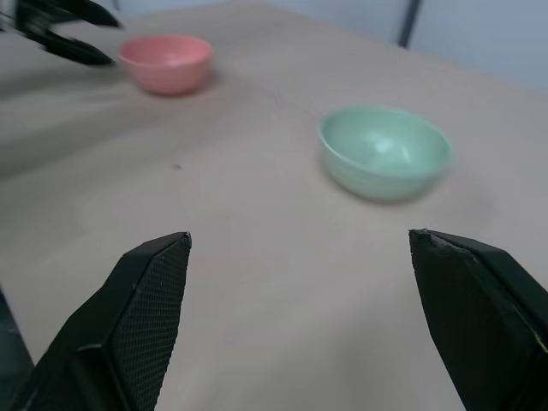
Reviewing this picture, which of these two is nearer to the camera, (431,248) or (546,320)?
(546,320)

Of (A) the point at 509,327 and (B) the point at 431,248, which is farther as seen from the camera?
(B) the point at 431,248

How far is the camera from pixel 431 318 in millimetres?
86

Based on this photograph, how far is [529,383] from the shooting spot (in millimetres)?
57

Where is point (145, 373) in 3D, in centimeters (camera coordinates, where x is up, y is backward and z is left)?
(-3.4, -6.8, 2.4)

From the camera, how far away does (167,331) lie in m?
0.080

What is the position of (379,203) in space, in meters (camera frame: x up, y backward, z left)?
(0.003, -0.346, -0.114)

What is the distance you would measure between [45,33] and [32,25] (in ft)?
0.045

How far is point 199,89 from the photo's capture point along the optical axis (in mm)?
502

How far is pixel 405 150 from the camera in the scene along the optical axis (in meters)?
0.373

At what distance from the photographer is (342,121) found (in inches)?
14.29

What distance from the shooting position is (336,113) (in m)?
0.356

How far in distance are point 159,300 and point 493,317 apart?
6.8 cm

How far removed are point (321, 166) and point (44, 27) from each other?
0.366 metres

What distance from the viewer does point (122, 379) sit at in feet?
0.194

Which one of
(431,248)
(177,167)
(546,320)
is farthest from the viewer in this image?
(177,167)

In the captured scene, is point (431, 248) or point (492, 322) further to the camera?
point (431, 248)

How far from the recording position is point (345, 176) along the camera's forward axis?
12.20 inches

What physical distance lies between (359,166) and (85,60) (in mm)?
384

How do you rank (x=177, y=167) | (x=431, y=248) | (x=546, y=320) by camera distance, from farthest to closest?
(x=177, y=167) → (x=431, y=248) → (x=546, y=320)

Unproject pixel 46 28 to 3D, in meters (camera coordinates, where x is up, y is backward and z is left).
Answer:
(0.212, -0.401, 0.264)

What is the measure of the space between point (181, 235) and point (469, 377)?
78 millimetres
